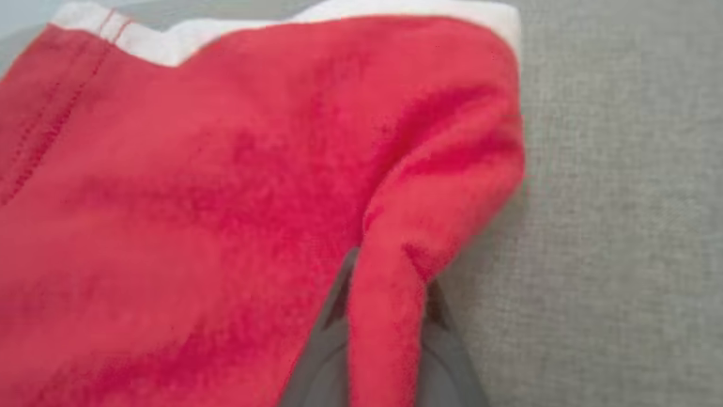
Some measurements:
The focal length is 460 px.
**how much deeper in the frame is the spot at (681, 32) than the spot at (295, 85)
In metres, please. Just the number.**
0.038

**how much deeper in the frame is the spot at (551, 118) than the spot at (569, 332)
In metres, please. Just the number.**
0.052

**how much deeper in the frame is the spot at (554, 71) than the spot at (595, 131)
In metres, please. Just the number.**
0.029

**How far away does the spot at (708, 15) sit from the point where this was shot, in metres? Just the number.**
0.172

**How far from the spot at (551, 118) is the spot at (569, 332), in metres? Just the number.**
0.080

